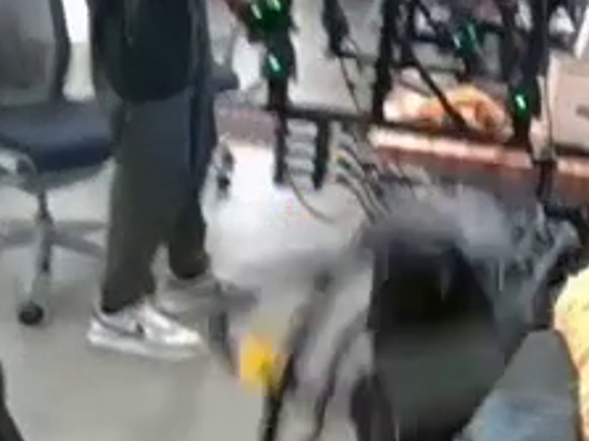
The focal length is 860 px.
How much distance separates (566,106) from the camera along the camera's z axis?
2.170 metres

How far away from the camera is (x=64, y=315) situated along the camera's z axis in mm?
2852

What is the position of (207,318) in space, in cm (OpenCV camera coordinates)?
(-26.1, 31.5, 285.1)

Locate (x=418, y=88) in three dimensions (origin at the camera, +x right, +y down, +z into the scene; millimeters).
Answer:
(365, -383, 2457)

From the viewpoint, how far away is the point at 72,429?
2277 mm

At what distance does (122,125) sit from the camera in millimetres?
2424

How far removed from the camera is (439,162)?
2.131 metres

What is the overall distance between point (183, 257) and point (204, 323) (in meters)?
0.232

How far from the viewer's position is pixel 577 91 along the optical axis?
7.058 feet

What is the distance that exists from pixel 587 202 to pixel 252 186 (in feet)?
7.553

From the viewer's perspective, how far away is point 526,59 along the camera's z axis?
244.1 cm

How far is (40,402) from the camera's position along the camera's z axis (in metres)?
2.388

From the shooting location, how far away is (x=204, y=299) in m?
2.991

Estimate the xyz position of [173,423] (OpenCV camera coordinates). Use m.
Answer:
(-0.300, 0.530, 2.317)

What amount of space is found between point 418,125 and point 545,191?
0.399m
